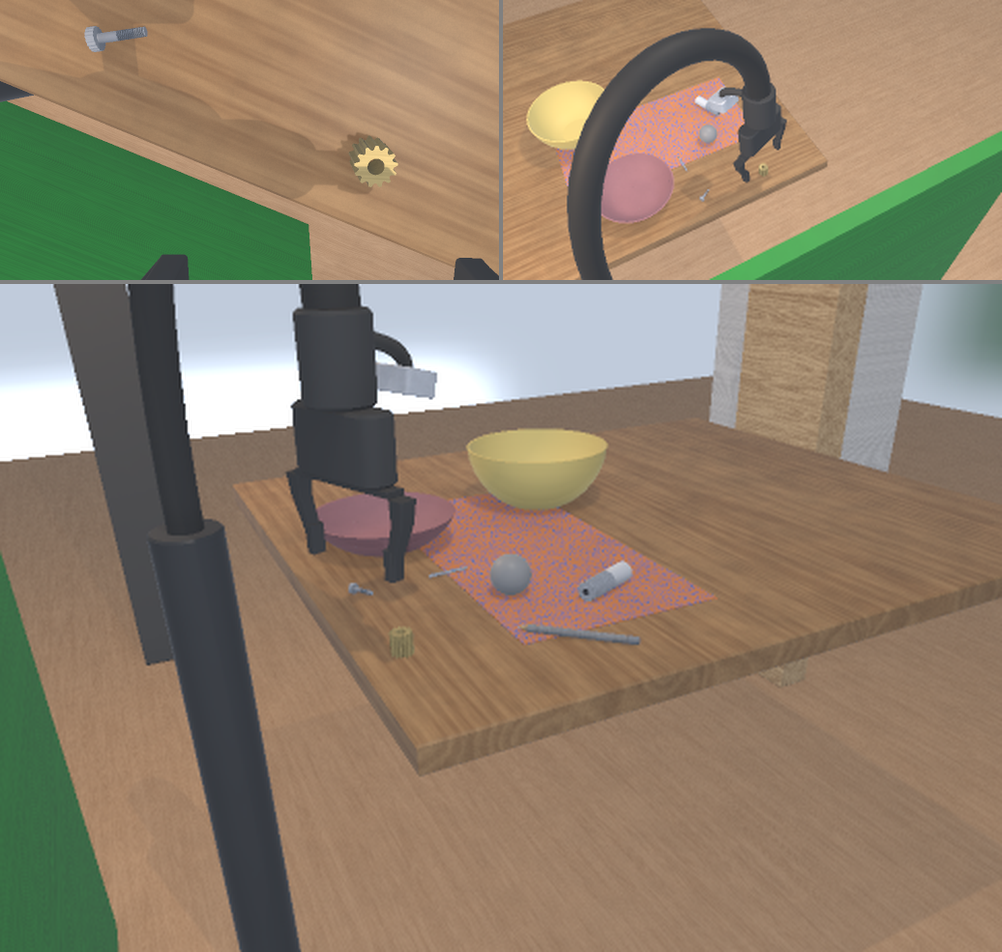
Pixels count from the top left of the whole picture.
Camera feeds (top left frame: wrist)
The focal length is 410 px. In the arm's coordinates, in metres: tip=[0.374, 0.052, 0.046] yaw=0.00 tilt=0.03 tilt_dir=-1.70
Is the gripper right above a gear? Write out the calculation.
Gear: pixel (375, 166)
Where the gripper would land: (311, 189)
Gap right in the picture ≈ 0.032 m
Gap up in the picture ≈ 0.017 m
Picture right, in the arm's axes = (cos(yaw), sin(yaw)) = (cos(0.00), sin(0.00)) = (1.000, 0.000)
Picture up, in the arm's axes = (-sin(yaw), cos(yaw)) = (0.000, 1.000)
Move = gap right × picture right + gap up × picture up = 0.032 × (1.000, 0.000) + 0.017 × (0.000, 1.000) = (0.032, 0.017) m
Target = tip + move = (0.374, 0.052) + (0.032, 0.017) = (0.406, 0.069) m
Length of the move = √(0.032² + 0.017²) = 0.036 m
Lined up (within 0.02 m)? 0.036 ≥ 0.02, so no
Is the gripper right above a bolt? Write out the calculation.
Bolt: pixel (101, 38)
Where the gripper would land: (311, 189)
Gap right in the picture ≈ -0.104 m
Gap up in the picture ≈ 0.079 m
Picture right, in the arm's axes = (cos(yaw), sin(yaw)) = (cos(0.00), sin(0.00)) = (1.000, 0.000)
Picture up, in the arm's axes = (-sin(yaw), cos(yaw)) = (0.000, 1.000)
Move = gap right × picture right + gap up × picture up = -0.104 × (1.000, 0.000) + 0.079 × (0.000, 1.000) = (-0.104, 0.079) m
Target = tip + move = (0.374, 0.052) + (-0.104, 0.079) = (0.270, 0.131) m
Length of the move = √((-0.104)² + 0.079²) = 0.131 m
Lined up (within 0.02 m)? 0.131 ≥ 0.02, so no
